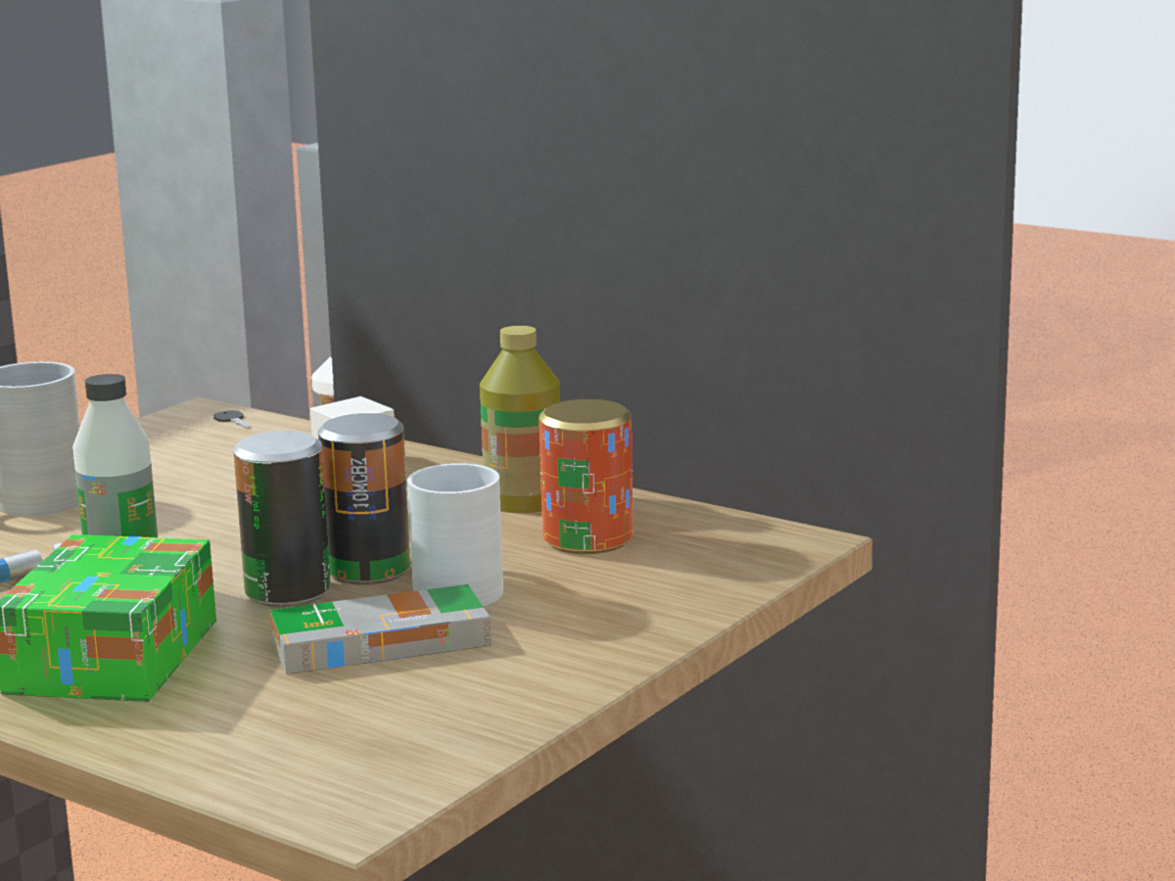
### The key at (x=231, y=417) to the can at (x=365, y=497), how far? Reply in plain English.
About 48 cm.

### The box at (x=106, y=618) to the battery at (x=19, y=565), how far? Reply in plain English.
About 26 cm.

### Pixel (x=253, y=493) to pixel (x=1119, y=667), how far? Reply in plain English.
About 192 cm.

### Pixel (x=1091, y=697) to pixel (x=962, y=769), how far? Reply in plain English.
About 114 cm.

